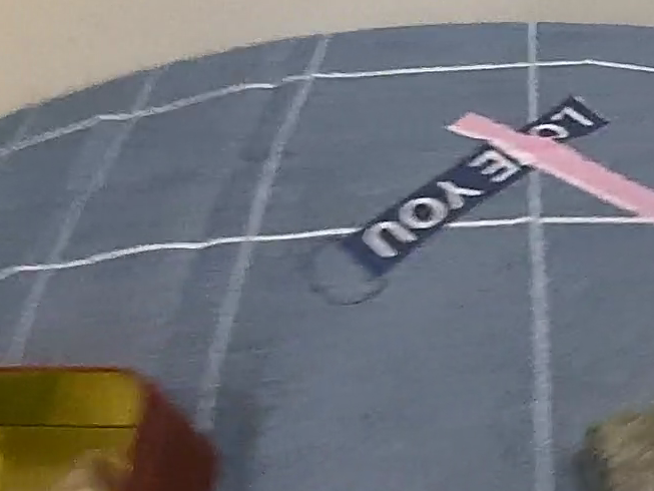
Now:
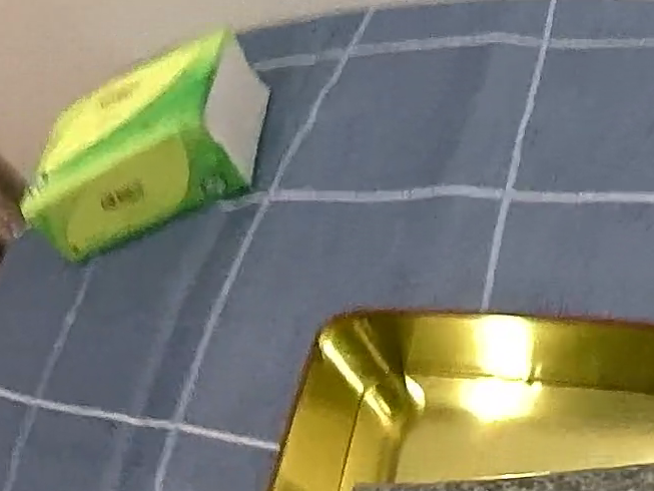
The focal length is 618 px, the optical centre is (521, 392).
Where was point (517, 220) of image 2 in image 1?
[50, 286]
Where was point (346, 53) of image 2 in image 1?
[8, 150]
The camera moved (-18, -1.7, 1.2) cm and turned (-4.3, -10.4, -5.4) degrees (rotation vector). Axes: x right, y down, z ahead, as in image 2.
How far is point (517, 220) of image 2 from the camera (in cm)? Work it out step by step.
Match in image 1: (50, 286)
Lens distortion: too large to triangulate
Depth by eye ≈ 26.0 cm
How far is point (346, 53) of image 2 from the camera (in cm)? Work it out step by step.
Match in image 1: (8, 150)
Lens distortion: too large to triangulate
Depth by eye ≈ 33.5 cm
